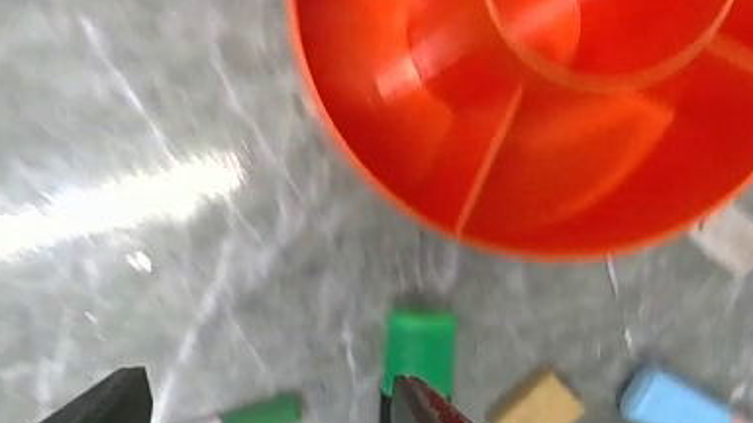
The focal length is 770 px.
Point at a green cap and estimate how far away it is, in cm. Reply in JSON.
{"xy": [422, 337], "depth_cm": 29.0}
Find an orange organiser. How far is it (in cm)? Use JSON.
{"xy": [565, 28], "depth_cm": 25.8}
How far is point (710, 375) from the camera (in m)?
0.314
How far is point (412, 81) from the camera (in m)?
0.267
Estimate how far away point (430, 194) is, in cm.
23.0
